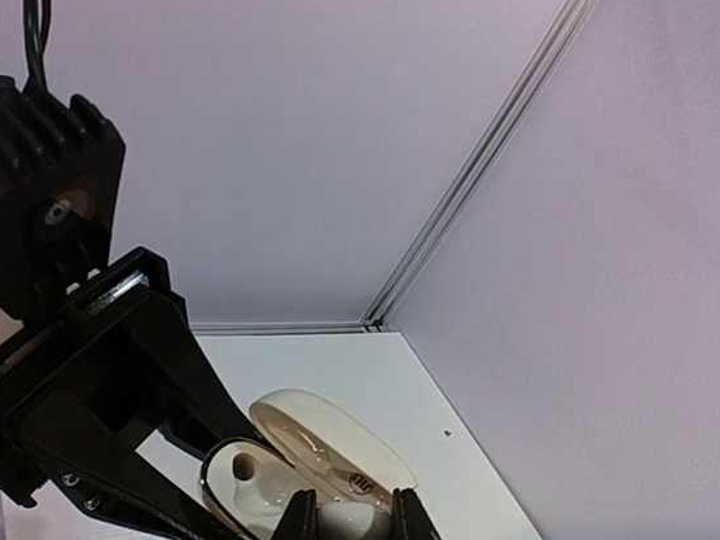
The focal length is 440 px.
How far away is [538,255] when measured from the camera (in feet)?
2.176

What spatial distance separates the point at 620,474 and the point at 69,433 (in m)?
0.674

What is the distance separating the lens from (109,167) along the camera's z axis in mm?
86

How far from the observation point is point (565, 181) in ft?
2.076

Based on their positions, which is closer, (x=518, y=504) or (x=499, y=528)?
(x=499, y=528)

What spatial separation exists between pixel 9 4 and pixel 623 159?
781mm

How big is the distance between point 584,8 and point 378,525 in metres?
0.802

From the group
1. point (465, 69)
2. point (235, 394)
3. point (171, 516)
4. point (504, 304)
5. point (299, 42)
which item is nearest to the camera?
point (171, 516)

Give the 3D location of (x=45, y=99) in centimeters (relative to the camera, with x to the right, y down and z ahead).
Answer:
(-6.0, -3.4, 6.6)

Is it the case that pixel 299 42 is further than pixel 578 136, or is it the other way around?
pixel 578 136

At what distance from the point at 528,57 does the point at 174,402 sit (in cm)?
74.4

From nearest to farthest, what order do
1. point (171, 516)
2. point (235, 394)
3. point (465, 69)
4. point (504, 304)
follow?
point (171, 516)
point (235, 394)
point (465, 69)
point (504, 304)

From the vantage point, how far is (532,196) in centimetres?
67.5

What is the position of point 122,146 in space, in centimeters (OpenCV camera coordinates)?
(-5.2, -2.7, 8.5)

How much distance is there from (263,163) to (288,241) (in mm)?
149

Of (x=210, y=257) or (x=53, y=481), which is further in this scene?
(x=210, y=257)

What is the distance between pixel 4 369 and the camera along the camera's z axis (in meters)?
0.102

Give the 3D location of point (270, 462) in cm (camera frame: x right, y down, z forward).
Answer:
(-2.3, 5.0, 10.6)

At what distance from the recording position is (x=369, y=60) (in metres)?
0.533

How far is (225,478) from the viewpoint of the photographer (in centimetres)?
10.0

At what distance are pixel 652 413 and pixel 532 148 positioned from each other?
1.487 feet

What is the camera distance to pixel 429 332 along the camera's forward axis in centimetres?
82.1

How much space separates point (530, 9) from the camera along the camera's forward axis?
58.5 centimetres
